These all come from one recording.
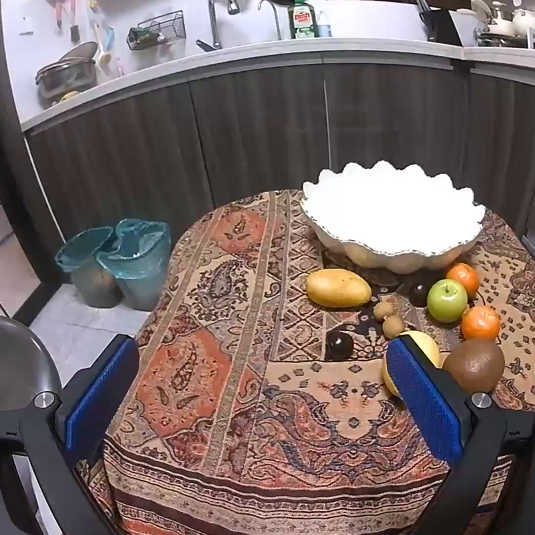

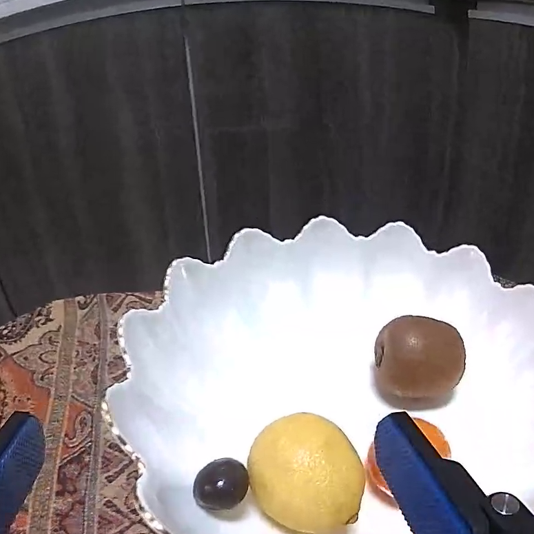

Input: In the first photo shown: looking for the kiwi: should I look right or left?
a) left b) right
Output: b
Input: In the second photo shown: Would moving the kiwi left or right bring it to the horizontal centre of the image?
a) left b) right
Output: a
